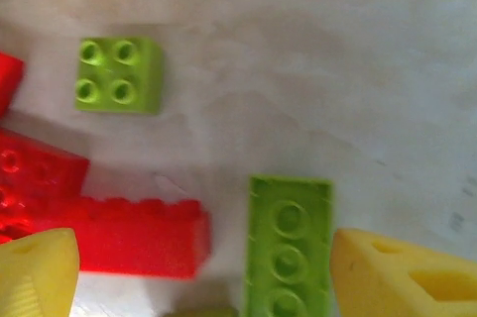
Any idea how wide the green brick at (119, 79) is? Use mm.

35

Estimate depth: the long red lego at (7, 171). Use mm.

163

